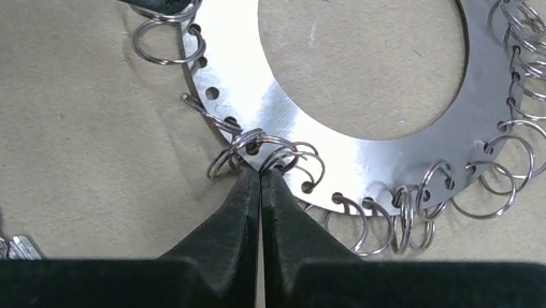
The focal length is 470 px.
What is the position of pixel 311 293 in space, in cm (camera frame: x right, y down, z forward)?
(0.3, 1.0, 3.4)

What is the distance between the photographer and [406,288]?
0.033m

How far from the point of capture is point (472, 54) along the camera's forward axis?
186 millimetres

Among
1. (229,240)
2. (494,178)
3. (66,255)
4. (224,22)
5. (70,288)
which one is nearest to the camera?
(70,288)

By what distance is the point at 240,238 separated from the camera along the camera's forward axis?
89 mm

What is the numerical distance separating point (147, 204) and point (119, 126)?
2.6 cm

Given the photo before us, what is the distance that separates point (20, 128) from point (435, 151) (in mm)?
143

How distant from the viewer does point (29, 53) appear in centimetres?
14.3

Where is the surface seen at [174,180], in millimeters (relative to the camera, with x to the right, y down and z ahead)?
(-32, 9, 150)

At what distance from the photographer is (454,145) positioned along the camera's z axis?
0.585 feet

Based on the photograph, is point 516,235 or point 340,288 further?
point 516,235

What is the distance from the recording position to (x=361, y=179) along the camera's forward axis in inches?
6.56

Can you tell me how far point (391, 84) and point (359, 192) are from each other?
0.143 ft

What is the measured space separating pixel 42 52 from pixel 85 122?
2.7 cm

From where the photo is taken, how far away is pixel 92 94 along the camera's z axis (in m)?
0.147

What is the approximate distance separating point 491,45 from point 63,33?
0.163 m

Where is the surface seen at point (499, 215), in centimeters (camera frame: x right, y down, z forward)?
(8.6, 2.3, 18.0)

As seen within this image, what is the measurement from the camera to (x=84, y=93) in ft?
0.480

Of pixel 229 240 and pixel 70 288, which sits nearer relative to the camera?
pixel 70 288

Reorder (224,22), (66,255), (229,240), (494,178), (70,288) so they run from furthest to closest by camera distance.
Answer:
(494,178)
(224,22)
(66,255)
(229,240)
(70,288)

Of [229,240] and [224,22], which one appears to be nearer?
[229,240]

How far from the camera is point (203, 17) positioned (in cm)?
15.9
